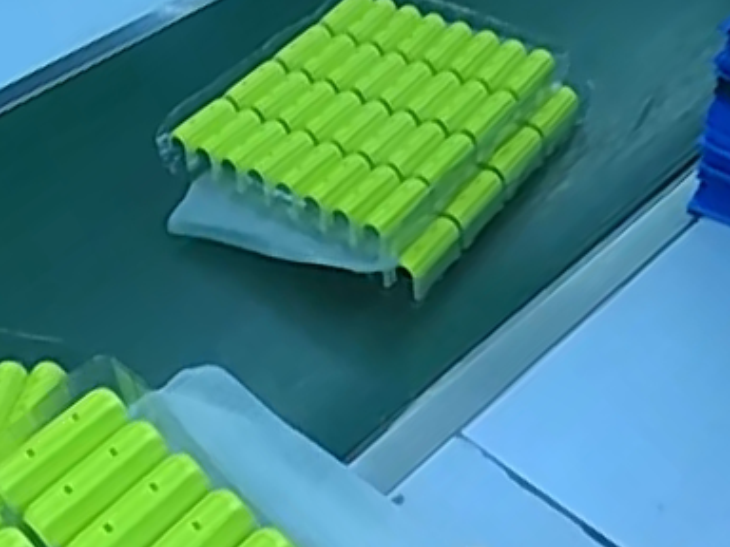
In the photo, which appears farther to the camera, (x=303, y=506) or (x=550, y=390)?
(x=550, y=390)

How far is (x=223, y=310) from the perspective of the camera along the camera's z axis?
3.454 ft

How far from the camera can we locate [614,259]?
1.125m

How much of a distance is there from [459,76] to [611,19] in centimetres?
35.6

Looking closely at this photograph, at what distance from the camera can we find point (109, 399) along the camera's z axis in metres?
0.576

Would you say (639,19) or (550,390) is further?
(639,19)

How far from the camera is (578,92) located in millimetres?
1191

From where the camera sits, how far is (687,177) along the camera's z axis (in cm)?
109.5

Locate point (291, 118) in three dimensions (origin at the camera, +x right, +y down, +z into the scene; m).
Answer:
(-0.072, -0.153, 1.097)

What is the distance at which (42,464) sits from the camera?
550 millimetres

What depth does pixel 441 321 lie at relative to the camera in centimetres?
104.4

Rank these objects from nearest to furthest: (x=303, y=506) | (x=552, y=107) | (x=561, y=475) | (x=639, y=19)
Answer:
(x=303, y=506), (x=561, y=475), (x=552, y=107), (x=639, y=19)

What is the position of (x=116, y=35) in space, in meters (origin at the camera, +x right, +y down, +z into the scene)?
(-0.317, -0.305, 1.408)

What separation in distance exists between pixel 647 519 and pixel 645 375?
136 mm

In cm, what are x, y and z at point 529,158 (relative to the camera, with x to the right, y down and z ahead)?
(16.5, -11.6, 113.3)

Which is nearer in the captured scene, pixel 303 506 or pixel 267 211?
pixel 303 506

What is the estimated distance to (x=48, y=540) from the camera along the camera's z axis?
52.6cm

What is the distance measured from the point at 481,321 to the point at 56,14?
2.365ft

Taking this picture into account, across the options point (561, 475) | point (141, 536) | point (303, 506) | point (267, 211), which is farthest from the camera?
point (267, 211)

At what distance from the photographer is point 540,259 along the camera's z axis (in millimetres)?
1128

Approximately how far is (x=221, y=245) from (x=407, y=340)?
0.638 feet

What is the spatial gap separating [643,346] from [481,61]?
36.4 cm

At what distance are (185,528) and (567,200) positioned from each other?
0.723m
